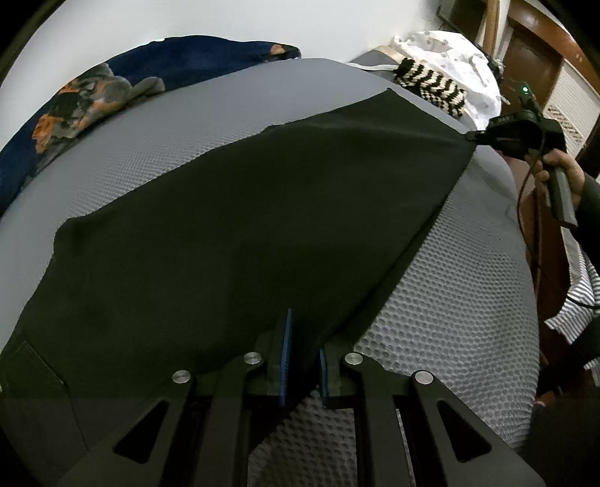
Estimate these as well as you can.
Between the spot at pixel x=236, y=354 and the black pants at pixel x=225, y=225, the greater distance from the camera belongs to the black pants at pixel x=225, y=225.
The grey bed at pixel x=431, y=300 lies at roughly 151 millimeters from the camera.
The spot at pixel x=415, y=274 has a depth from the camera of 159 millimeters.
The distance from the camera to the spot at pixel x=453, y=171 is 225 millimeters.
